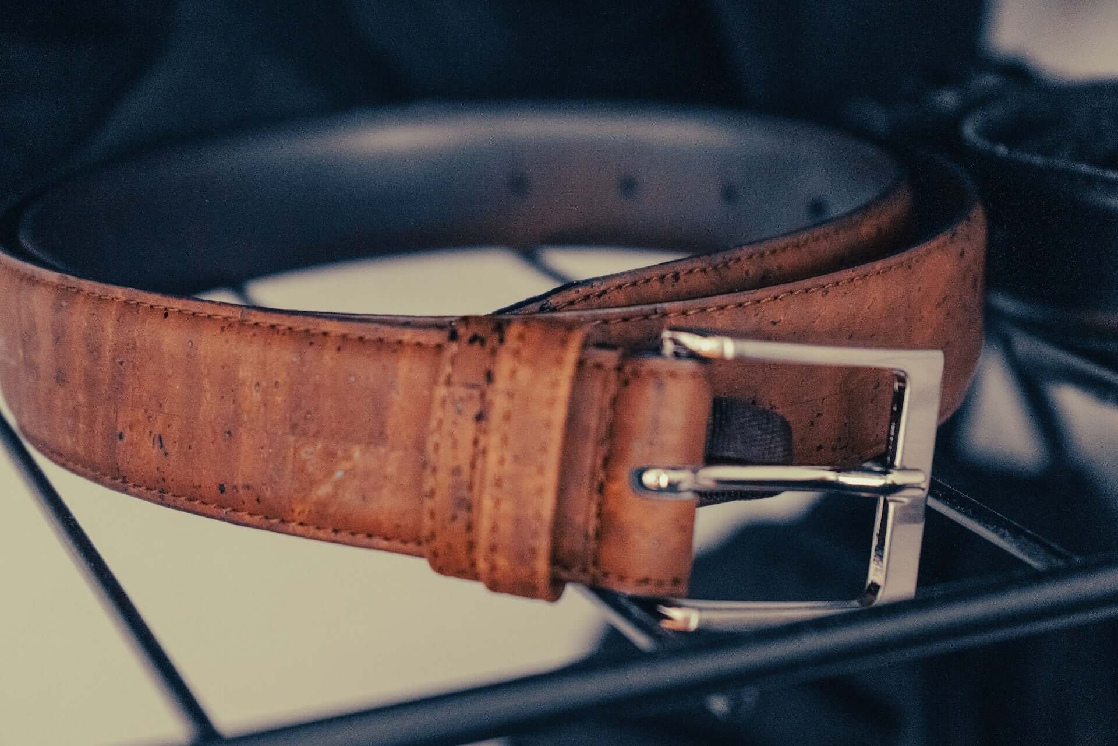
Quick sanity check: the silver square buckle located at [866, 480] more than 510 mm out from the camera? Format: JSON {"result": false}
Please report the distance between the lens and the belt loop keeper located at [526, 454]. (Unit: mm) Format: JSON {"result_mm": 213}
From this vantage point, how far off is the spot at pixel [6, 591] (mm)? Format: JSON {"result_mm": 284}
